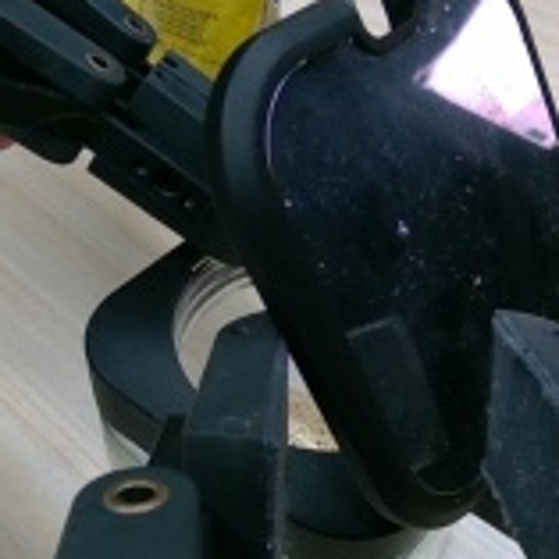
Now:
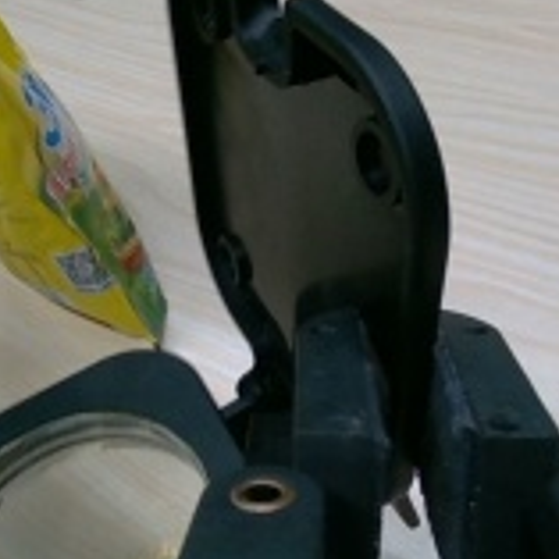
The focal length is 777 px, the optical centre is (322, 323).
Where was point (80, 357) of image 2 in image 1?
hidden
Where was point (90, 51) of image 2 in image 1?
out of view
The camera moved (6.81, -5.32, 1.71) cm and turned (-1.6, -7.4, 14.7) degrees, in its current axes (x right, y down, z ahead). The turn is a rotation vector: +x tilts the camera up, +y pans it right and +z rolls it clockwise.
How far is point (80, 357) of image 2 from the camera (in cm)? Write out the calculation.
In image 1: hidden, so can't triangulate
Estimated depth: about 28.2 cm
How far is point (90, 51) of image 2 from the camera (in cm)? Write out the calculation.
In image 1: out of view, so can't triangulate
Estimated depth: about 43.1 cm
